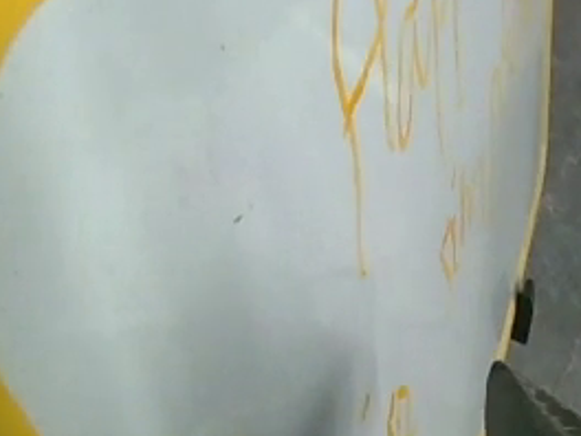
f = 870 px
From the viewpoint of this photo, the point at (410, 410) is 205 millimetres away.
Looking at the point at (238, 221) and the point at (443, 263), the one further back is the point at (443, 263).
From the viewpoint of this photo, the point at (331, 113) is 130 millimetres away.
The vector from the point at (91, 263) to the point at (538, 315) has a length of 420 millimetres.
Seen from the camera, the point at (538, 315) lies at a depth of 462 millimetres.
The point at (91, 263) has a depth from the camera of 74 millimetres.
